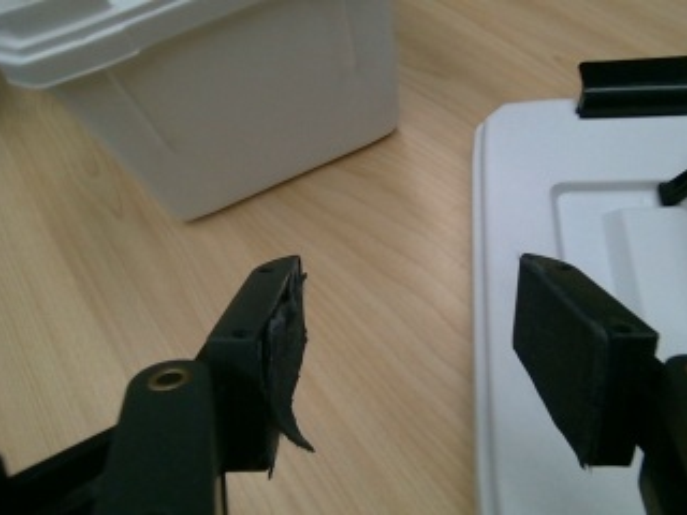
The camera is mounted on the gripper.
**If I'm looking through this camera, how far away is the point at (516, 445) in inches? Answer in JSON.**
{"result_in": 7.1}

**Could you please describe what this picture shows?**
A black two-fingered gripper is held open above a wood-grain surface, with a pale plastic container at the upper left and a white plastic item with black parts on the right.

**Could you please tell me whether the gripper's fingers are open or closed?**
The gripper's fingers are open, with a gap between them.

**Given the lid at pixel (520, 183) and the point at (301, 187), return the one farther from the camera. Answer in JSON.**
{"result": "point at (301, 187)"}

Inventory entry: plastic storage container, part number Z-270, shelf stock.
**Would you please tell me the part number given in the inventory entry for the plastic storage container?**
Part number Z-270.

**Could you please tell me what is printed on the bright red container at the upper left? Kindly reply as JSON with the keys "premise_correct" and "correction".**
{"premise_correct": false, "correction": "The container at the upper left is a pale whitish-grey, not bright red, and no printing is visible on it."}

**Not the pixel distance, the real one: how far is the lid at pixel (520, 183) from the point at (301, 187) in inches? Answer in JSON.**
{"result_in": 5.2}

